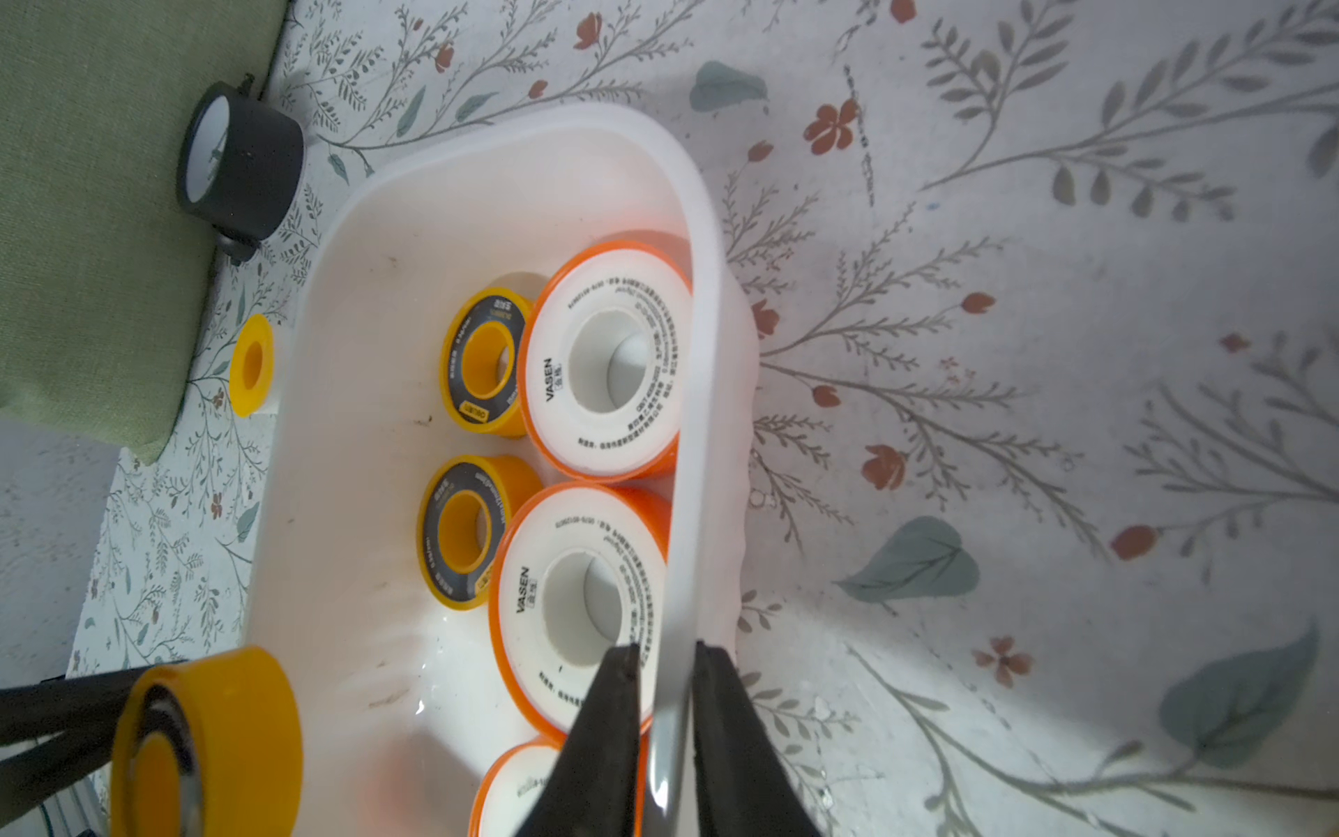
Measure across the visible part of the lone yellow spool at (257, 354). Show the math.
Real span ≈ 5.6 cm
Endpoints: (249, 415), (263, 315)
Span in the image = √((263 − 249)² + (415 − 315)²) = 101 px
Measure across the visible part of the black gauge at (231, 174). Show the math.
Real span ≈ 8.4 cm
Endpoints: (204, 219), (273, 109)
Span in the image = √((273 − 204)² + (219 − 109)²) = 130 px
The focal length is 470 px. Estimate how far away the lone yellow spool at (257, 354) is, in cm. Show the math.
Depth = focal length × real span ÷ span in the image = 470 × 5.6 ÷ 101 = 26.1 cm
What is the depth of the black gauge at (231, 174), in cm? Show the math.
Depth = focal length × real span ÷ span in the image = 470 × 8.4 ÷ 130 = 30.4 cm
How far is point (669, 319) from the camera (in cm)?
13.7
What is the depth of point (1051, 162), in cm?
12.1
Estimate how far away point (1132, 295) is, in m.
0.11
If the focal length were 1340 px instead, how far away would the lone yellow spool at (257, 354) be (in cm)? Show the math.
Depth = focal length × real span ÷ span in the image = 1340 × 5.6 ÷ 101 = 74.3 cm
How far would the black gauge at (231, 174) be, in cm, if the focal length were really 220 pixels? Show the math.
Depth = focal length × real span ÷ span in the image = 220 × 8.4 ÷ 130 = 14.2 cm
